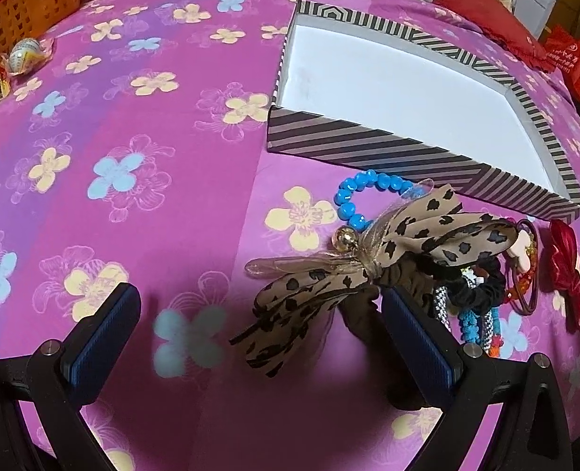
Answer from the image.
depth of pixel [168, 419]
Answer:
10.7 cm
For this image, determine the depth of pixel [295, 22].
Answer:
25.6 cm
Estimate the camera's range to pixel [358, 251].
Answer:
14.1 cm
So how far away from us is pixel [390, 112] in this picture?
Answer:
22.4 cm
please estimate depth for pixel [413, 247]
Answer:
12.8 cm
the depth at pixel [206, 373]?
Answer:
12.1 cm
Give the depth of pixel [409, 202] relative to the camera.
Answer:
13.7 cm
